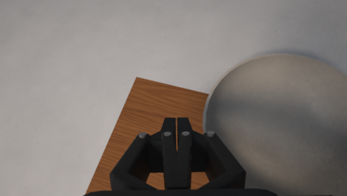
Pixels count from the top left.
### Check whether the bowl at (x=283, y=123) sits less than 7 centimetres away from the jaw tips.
No.

